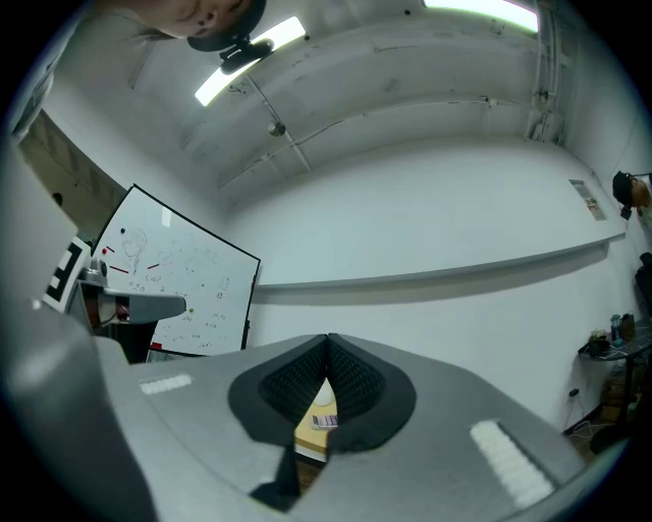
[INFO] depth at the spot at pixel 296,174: 194.2 centimetres
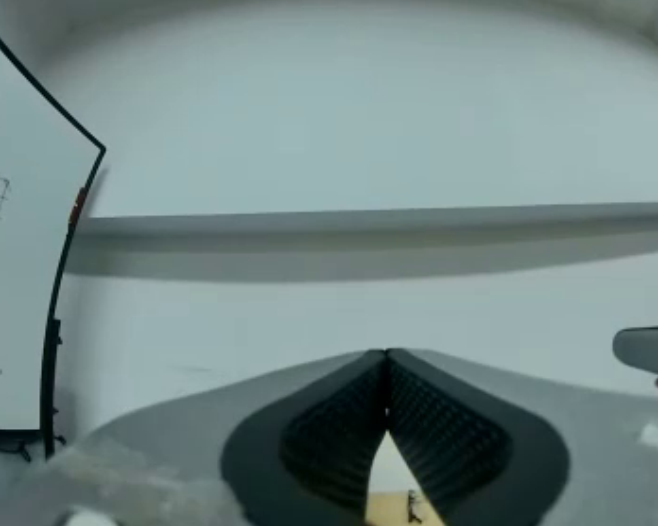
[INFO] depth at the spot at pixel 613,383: 62.2 centimetres
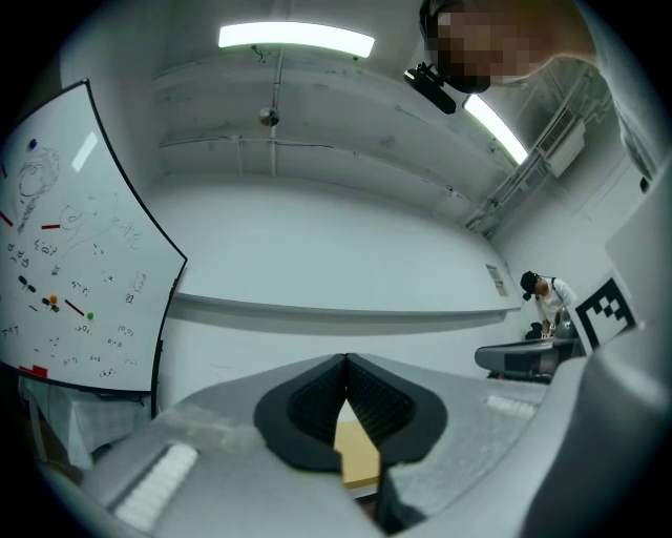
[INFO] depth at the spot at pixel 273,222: 126.0 centimetres
